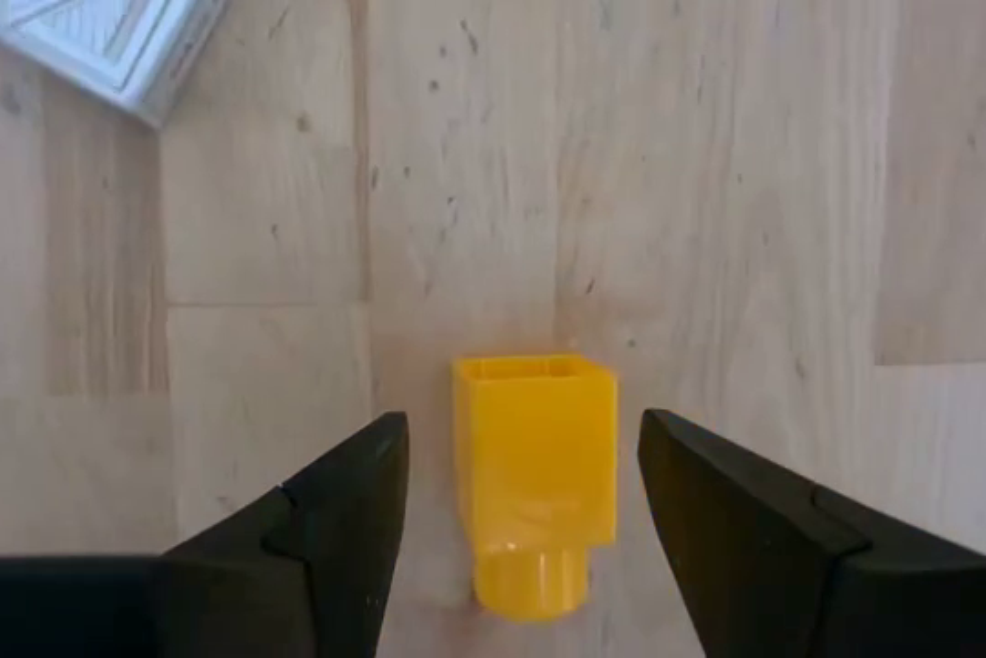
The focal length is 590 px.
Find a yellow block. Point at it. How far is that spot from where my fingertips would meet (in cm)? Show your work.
Where the fingertips would meet: pixel (523, 434), depth ≈ 10.9 cm
Yellow block: pixel (532, 477), depth ≈ 12.0 cm
Ahead = object depth − fingertip depth = 12.0 − 10.9 = 1.1 cm
Right of the fingertips ≈ 0.3 cm
Down from the fingertips ≈ 1.1 cm
Total distance = √(ahead² + right² + down²) = √(1.1² + 0.3² + 1.1²) = 1.6 cm
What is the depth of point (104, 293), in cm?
13.5
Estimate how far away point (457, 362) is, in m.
0.146
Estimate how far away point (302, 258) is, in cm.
14.0
